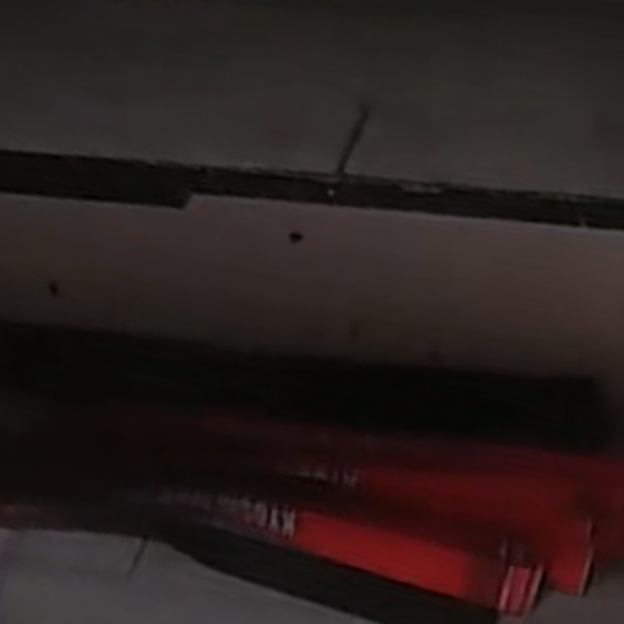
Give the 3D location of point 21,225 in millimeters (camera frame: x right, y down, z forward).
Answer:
(-183, -55, 847)

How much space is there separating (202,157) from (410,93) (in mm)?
94

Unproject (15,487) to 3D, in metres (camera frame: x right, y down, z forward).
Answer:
(-0.175, 0.103, 0.802)

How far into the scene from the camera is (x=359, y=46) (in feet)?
1.927

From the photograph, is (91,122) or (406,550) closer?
(91,122)

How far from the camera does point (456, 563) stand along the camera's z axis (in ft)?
2.320

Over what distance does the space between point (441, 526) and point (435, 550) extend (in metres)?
0.014

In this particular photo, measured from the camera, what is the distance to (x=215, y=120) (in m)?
0.555

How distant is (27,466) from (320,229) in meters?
0.230

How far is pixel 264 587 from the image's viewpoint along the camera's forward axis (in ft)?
2.389

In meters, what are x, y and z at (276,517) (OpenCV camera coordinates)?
(-0.019, 0.114, 0.742)

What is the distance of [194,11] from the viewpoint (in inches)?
24.85

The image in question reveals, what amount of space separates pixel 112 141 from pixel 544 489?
1.029 ft

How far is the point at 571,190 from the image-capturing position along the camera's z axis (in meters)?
0.500

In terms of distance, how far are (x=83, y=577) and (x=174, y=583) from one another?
0.057 metres

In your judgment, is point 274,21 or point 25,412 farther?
point 25,412

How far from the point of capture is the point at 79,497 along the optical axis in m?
0.790

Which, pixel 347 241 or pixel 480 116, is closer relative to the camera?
pixel 480 116

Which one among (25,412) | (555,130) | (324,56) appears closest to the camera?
(555,130)

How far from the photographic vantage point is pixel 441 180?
1.694 ft

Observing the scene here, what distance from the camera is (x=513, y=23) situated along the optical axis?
58.3cm

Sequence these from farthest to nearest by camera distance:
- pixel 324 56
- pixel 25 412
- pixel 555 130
1. pixel 25 412
2. pixel 324 56
3. pixel 555 130

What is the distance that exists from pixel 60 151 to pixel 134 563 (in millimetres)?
290
